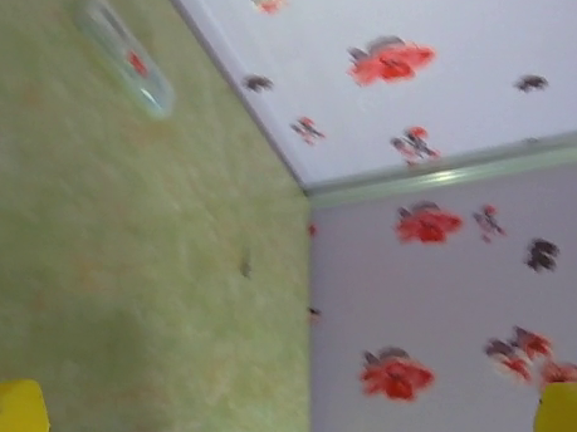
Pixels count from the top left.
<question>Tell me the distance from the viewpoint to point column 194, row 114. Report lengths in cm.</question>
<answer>Roughly 58.3 centimeters.</answer>
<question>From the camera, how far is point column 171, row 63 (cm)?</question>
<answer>It's about 55.5 centimeters away.</answer>
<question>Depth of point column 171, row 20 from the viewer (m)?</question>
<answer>Approximately 0.572 meters.</answer>
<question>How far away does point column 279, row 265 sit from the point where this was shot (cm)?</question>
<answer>That's 76.3 centimeters.</answer>
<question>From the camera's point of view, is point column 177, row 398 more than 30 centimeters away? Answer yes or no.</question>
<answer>Yes</answer>
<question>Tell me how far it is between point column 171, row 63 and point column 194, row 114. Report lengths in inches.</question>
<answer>My estimate is 2.5 inches.</answer>
